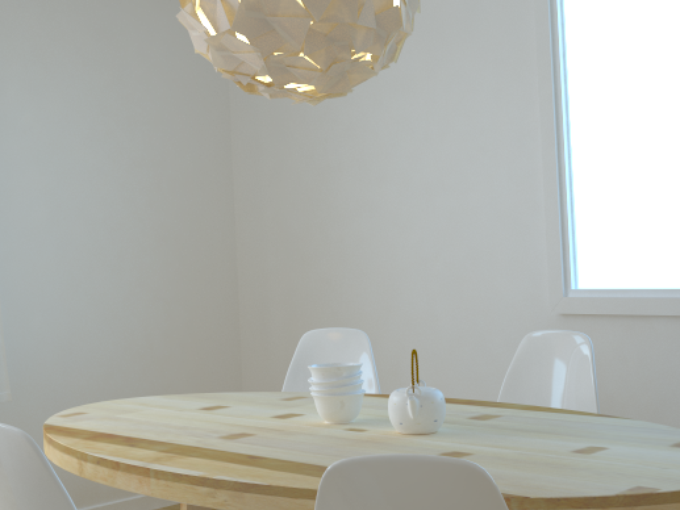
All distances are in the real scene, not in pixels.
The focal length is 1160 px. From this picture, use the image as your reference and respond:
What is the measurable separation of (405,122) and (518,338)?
107cm

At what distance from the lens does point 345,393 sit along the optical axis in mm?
3138

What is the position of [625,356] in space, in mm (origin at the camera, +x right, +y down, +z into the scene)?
(1057, 377, 4366)

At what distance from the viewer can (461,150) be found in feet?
15.9

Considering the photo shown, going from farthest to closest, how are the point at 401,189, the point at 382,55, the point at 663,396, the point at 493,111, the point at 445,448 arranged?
the point at 401,189 > the point at 493,111 > the point at 663,396 > the point at 382,55 > the point at 445,448

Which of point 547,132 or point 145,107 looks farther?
point 145,107

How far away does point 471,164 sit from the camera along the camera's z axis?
4814mm

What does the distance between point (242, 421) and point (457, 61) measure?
2.15 metres

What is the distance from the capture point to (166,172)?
5.56 m

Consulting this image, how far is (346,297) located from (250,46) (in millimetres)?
2637

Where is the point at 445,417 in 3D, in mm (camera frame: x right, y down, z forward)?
(287, 443, 3207)

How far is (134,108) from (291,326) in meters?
1.28

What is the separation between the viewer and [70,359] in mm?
5154

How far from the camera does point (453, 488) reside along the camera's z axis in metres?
1.75

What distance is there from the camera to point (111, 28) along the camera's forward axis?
5.34 m

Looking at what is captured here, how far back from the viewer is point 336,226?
212 inches

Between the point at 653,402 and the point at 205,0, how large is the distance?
237 cm

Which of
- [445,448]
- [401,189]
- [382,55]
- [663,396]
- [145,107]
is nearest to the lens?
[445,448]

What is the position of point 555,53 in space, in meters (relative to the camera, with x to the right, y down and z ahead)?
(0.83, -0.78, 4.48)

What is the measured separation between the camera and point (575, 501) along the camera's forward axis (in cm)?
221

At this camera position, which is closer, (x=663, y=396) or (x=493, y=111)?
(x=663, y=396)

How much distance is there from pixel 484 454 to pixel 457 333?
7.42 feet

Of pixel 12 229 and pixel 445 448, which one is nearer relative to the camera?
pixel 445 448
